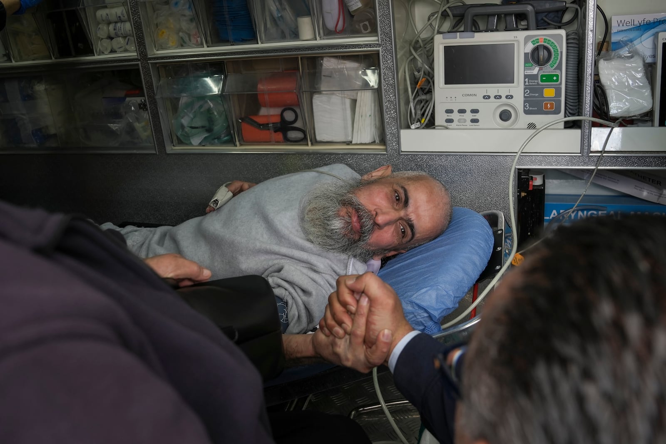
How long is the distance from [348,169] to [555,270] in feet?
5.20

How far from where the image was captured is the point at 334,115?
6.94ft

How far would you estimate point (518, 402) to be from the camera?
0.46 metres

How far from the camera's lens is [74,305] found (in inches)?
17.8

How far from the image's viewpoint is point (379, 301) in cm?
110

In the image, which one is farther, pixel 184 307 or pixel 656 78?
pixel 656 78

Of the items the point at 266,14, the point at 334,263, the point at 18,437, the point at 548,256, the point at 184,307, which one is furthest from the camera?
the point at 266,14

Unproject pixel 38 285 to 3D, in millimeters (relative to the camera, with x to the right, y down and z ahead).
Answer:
(-251, 54, 455)

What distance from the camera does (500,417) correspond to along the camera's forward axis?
47cm

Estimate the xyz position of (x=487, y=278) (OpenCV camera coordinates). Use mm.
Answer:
(532, 193, 1840)

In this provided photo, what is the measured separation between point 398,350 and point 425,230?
32.9 inches

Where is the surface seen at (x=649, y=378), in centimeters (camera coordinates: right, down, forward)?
(25, 12, 42)

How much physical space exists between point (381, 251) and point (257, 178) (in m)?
0.71

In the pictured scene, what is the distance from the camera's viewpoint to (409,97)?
2.04 metres

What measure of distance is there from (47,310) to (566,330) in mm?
430

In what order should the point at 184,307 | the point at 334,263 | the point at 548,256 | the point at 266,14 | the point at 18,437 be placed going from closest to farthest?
the point at 18,437, the point at 548,256, the point at 184,307, the point at 334,263, the point at 266,14

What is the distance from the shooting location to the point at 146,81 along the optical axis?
2293mm

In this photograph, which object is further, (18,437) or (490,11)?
(490,11)

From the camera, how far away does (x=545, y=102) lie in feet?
5.93

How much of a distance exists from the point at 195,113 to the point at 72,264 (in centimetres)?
194

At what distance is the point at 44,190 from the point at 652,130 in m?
2.77

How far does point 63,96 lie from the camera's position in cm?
260

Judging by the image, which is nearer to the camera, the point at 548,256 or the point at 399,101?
the point at 548,256
